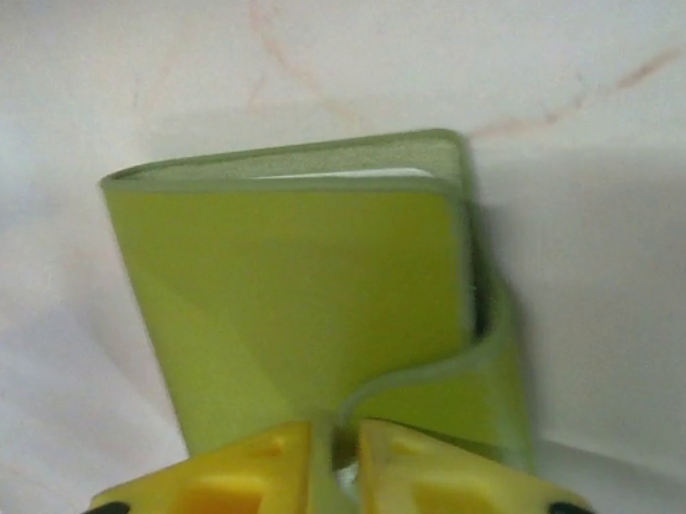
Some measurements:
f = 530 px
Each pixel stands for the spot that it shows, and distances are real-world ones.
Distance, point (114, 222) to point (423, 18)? Looks like 7.6 cm.
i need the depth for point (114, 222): 11.3 cm, roughly.
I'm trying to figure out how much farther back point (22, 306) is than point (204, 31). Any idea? The gap is 8.7 cm.
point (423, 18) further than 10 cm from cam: nope
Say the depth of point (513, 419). I'd say 8.6 cm.
